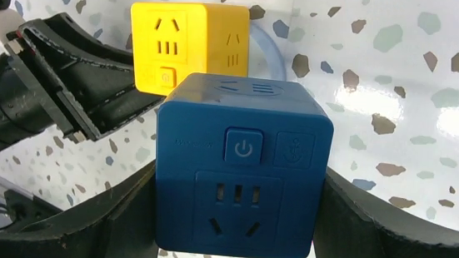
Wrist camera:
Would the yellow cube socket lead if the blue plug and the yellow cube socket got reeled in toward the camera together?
no
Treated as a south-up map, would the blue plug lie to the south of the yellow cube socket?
no
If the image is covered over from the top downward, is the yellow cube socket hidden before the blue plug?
yes
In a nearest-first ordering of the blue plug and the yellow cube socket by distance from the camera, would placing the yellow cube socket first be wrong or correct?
wrong
